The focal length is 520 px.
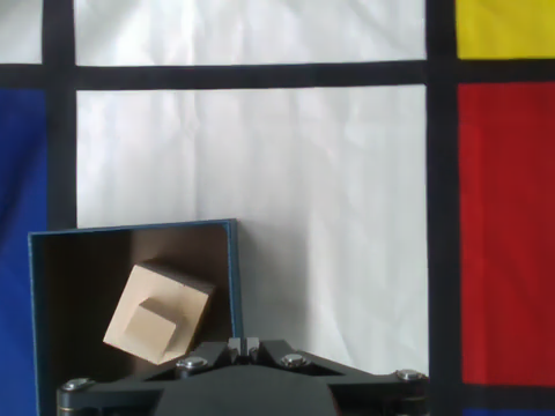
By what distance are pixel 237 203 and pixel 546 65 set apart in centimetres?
27.7

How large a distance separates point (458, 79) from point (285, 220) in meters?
0.184

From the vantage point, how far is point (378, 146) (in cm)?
43.7

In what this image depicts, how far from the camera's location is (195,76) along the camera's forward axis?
437 millimetres

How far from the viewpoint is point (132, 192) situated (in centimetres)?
43.6

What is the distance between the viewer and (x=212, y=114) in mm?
437

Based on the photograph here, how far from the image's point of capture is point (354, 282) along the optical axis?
0.435 meters

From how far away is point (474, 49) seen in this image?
439mm

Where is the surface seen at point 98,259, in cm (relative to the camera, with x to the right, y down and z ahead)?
(-14.9, 4.3, 43.0)

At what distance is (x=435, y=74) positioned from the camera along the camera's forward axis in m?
0.438

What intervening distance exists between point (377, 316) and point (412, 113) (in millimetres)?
169

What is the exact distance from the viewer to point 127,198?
0.435 m

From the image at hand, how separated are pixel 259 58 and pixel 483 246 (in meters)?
0.241

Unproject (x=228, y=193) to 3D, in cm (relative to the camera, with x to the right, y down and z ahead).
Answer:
(-4.1, -1.2, 43.6)

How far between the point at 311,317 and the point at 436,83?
0.219 metres

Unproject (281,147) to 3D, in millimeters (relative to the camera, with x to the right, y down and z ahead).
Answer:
(3, -51, 437)

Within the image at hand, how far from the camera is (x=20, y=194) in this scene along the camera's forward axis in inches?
16.98

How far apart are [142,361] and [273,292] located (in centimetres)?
12.2
